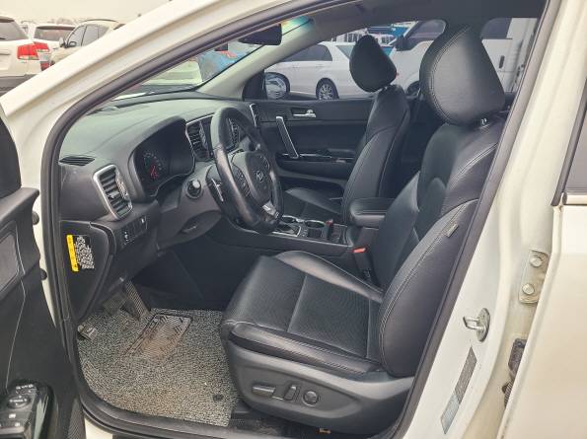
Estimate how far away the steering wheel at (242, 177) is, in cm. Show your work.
Edge pixels: (226, 106), (267, 233)
Actual size ≈ 37.9 cm
Size in pixels = √((267 - 226)² + (233 - 106)²) = 133 px
Focal length ≈ 440 px
Depth = focal length × actual size / size in pixels = 440 × 37.9 / 133 = 125.4 cm
